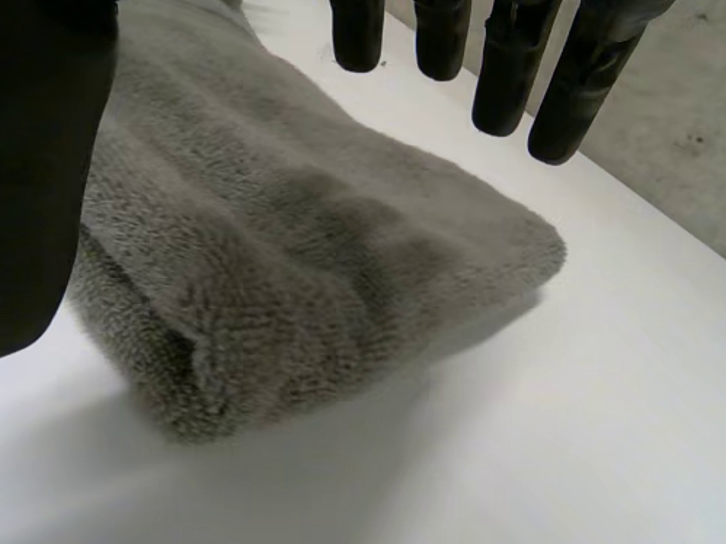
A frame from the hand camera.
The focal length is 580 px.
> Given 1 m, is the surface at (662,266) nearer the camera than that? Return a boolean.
true
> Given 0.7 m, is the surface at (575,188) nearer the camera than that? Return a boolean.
true
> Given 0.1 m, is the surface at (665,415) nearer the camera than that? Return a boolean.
false
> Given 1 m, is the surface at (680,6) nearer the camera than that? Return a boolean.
true
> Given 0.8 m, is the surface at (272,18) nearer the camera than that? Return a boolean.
true
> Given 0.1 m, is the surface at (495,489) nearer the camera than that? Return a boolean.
false
